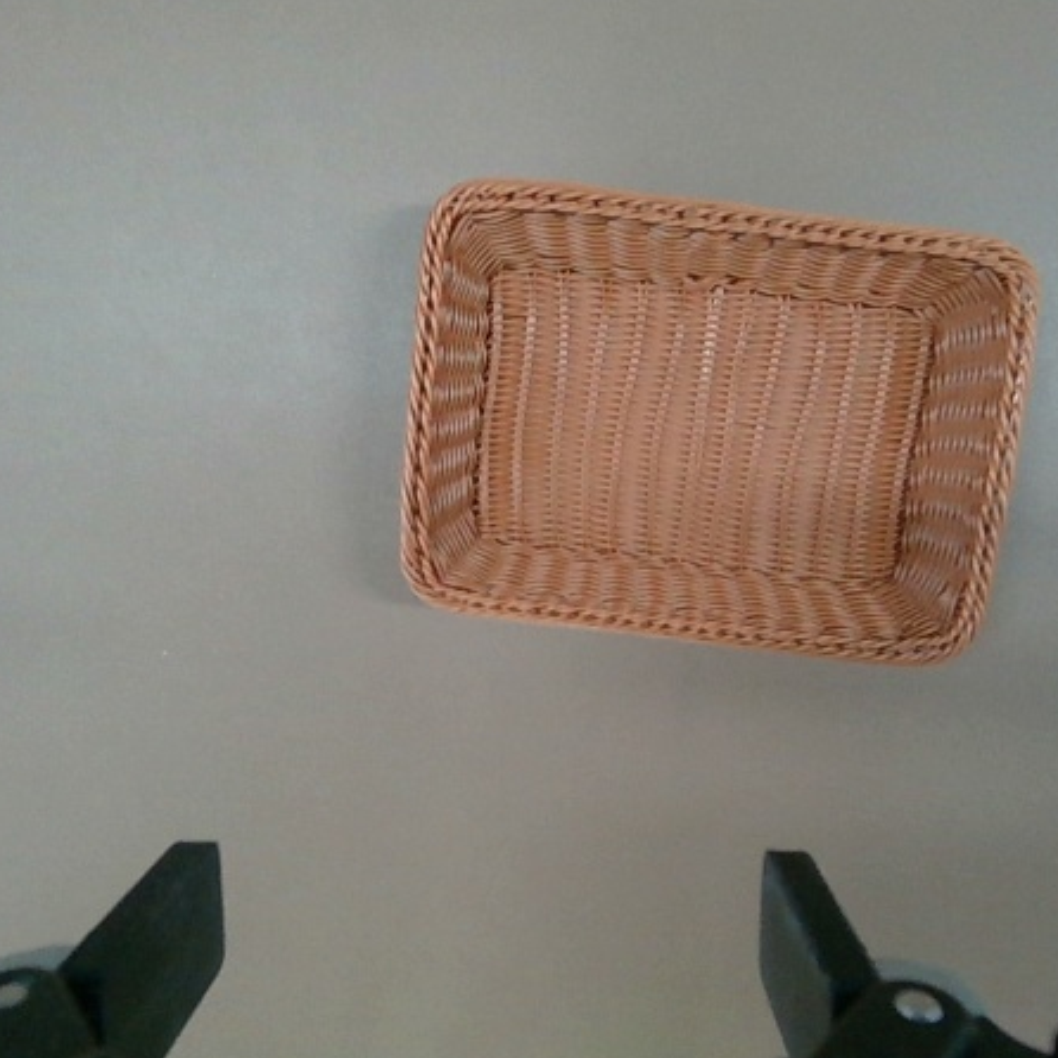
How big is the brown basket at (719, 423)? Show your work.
True size ≈ 34.3 cm
Edges: (414, 386), (1014, 458)
Apparent size = √((1014 − 414)² + (458 − 386)²) = 604 px
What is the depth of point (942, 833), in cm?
62.9
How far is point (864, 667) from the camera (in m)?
0.610
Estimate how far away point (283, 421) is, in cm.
59.1
